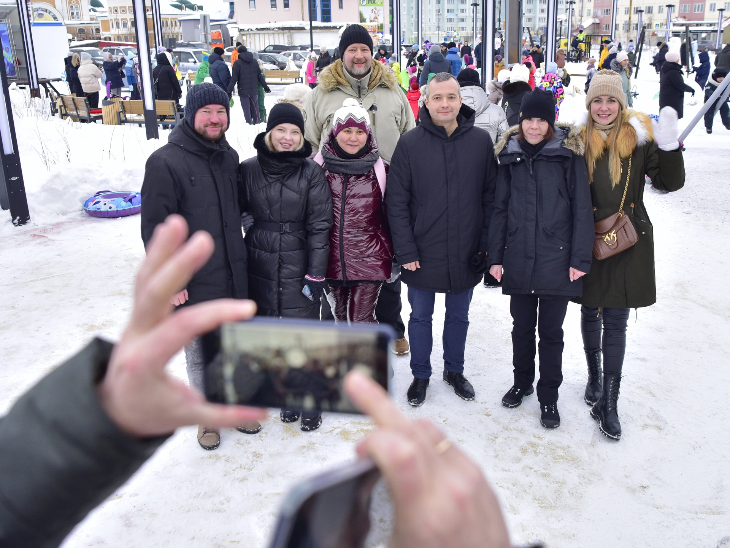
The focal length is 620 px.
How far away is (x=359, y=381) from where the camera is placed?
590mm

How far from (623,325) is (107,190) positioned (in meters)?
6.67

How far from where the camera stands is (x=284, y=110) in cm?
321

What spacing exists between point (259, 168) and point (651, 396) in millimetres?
2531

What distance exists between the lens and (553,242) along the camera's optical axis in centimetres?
316

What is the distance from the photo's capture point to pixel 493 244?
336cm

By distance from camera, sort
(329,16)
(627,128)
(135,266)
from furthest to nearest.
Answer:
(329,16) → (135,266) → (627,128)

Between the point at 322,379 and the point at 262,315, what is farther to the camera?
the point at 262,315

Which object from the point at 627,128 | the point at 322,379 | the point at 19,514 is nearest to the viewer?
the point at 19,514

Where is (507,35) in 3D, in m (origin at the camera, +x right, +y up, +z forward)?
(3.81, 6.37, 16.45)

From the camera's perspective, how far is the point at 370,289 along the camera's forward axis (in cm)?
366

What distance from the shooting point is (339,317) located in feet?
12.4

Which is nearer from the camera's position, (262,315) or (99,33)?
(262,315)

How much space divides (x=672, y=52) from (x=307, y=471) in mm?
10874

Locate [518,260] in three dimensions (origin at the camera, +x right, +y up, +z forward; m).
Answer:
(0.81, 0.07, 3.22)

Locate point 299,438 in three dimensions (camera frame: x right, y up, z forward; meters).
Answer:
(-0.34, -0.85, 3.28)

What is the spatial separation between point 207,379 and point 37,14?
35.9 metres

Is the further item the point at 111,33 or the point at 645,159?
the point at 111,33

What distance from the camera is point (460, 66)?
13.8 m

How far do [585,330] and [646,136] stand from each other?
109 centimetres

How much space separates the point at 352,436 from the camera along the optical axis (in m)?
3.26

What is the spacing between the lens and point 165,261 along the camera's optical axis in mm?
714

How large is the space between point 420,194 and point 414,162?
174mm
